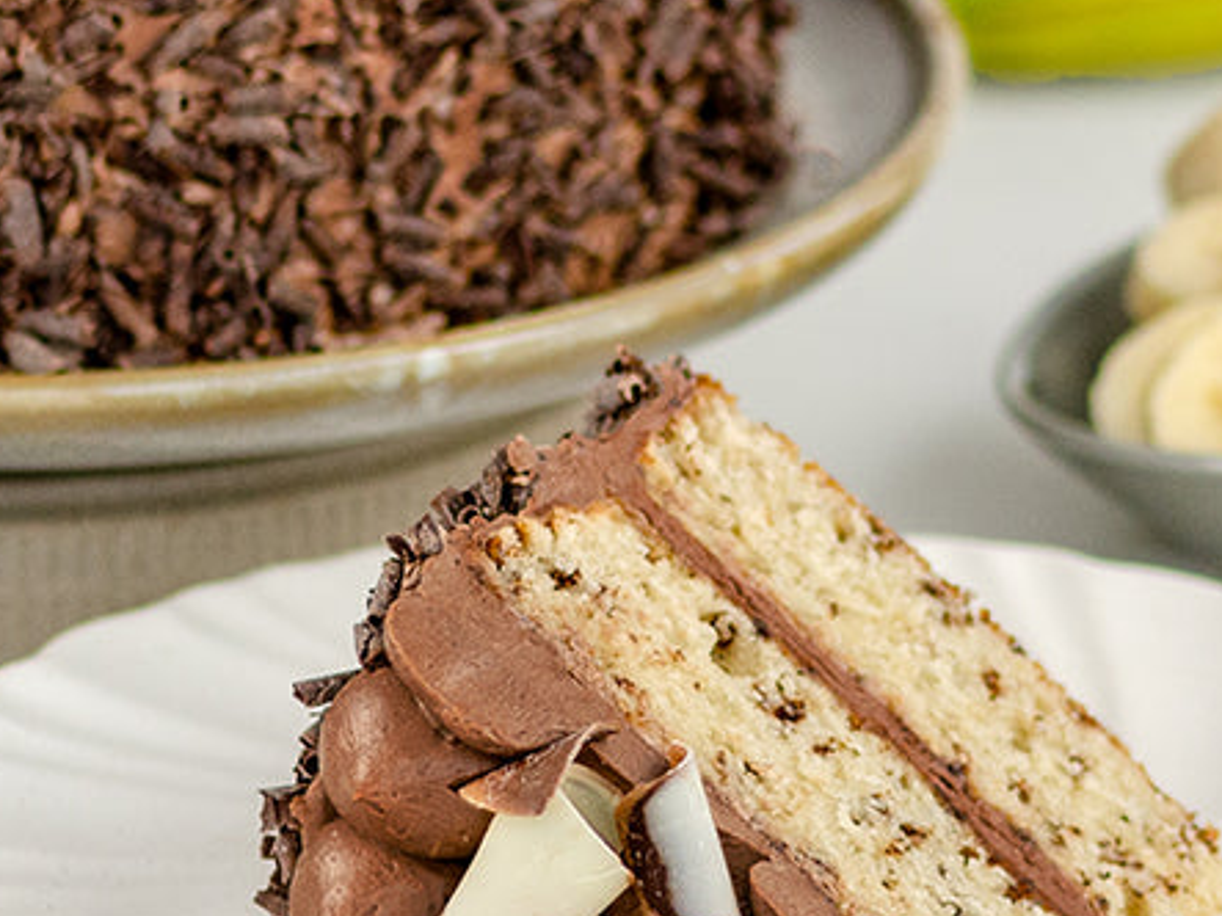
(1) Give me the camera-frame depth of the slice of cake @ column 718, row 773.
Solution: 63.9 cm
